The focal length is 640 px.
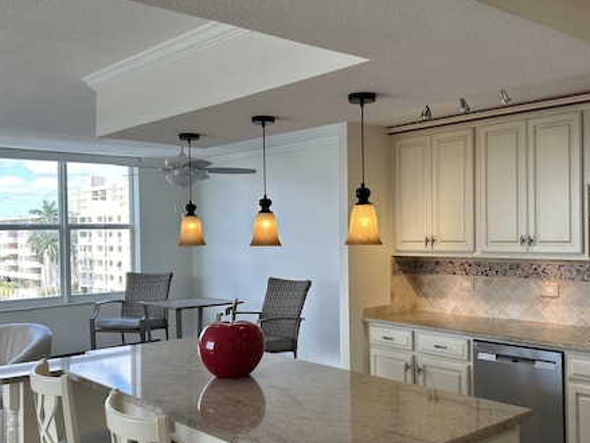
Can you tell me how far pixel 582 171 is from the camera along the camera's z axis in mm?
3698

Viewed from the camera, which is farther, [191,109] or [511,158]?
[511,158]

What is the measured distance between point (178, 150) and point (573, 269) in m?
4.72

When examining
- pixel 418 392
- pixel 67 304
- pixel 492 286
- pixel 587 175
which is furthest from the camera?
pixel 67 304

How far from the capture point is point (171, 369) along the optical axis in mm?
3001

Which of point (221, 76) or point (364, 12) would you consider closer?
point (364, 12)

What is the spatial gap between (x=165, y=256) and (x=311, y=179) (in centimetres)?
248

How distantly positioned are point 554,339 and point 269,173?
415cm

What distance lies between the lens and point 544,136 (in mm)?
3883

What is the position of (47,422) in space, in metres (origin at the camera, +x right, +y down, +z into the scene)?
(-0.98, 0.79, 2.53)

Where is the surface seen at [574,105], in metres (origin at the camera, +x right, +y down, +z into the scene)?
(1.66, -0.69, 3.74)

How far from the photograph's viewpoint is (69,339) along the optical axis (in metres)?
7.17

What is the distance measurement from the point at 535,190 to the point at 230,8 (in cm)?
279

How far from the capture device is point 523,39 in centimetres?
199

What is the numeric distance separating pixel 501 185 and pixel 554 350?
1126 millimetres

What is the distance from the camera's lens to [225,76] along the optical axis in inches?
116

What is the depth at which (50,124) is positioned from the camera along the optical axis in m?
5.24

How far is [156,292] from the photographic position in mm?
7186

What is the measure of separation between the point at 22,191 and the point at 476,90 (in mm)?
5714

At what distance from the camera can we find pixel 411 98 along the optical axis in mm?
2891

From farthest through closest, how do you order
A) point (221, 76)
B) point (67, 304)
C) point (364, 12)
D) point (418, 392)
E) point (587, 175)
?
point (67, 304) > point (587, 175) > point (221, 76) > point (418, 392) > point (364, 12)

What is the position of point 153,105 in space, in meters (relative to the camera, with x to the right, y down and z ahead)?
(-0.74, -0.61, 3.39)

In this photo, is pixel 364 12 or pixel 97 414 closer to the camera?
pixel 364 12
